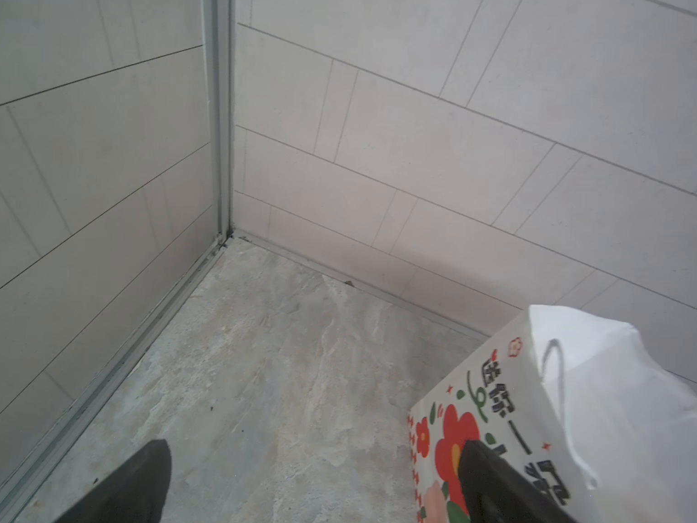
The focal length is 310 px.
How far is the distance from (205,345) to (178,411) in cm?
9.5

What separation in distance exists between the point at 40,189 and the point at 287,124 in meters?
0.342

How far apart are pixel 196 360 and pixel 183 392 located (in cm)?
4.6

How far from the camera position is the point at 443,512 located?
0.332 m

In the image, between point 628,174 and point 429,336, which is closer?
point 628,174

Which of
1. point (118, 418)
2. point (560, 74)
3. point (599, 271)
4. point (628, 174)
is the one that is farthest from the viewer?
point (599, 271)

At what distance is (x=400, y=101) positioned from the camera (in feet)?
1.461

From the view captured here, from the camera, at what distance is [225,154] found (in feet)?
1.697

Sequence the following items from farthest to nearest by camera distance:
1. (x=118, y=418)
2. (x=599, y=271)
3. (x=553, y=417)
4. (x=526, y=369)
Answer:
(x=599, y=271), (x=118, y=418), (x=526, y=369), (x=553, y=417)

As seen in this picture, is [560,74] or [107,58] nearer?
[107,58]

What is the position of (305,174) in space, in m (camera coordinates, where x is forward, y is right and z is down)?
(0.547, -0.081, -0.144)

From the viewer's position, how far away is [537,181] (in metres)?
0.464

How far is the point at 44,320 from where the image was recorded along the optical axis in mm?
290

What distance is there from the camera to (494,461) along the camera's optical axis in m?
0.086

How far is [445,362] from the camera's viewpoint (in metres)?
0.556

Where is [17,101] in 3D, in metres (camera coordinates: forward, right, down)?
(0.210, -0.251, -0.114)

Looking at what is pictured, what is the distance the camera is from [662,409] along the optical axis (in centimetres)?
29.2

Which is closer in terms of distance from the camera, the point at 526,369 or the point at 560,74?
the point at 526,369

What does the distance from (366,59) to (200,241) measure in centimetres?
39.3

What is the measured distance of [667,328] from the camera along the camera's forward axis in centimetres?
55.3

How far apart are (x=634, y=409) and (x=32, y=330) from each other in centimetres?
60.0

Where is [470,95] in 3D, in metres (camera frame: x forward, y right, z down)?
(0.421, 0.153, -0.198)

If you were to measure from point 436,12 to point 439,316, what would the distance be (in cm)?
45.7
